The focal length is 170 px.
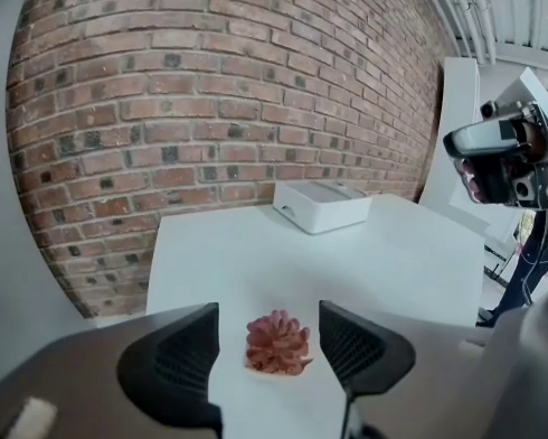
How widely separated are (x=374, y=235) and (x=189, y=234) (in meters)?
0.486

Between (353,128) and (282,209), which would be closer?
(282,209)

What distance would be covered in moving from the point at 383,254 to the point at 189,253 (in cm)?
43.0

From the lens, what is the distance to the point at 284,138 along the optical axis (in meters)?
0.503

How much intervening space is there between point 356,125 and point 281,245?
608 millimetres

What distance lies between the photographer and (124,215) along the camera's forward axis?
375 millimetres

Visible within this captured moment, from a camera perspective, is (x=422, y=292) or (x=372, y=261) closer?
(x=422, y=292)

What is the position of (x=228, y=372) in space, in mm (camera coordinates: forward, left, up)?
(141, 50, -165)

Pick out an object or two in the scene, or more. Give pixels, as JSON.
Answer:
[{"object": "little pink flower", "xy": [279, 344]}]

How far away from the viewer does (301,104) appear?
1.563ft

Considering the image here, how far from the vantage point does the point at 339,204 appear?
16.03 inches

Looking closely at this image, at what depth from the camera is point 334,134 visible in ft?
1.918

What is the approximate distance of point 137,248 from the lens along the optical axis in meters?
0.425

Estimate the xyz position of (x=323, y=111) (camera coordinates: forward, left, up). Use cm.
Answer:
(52.1, -17.3, 37.9)

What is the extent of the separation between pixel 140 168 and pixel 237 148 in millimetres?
265

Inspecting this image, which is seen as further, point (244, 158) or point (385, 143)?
point (385, 143)

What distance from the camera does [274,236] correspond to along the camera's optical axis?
393mm

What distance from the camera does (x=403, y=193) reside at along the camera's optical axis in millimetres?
1083
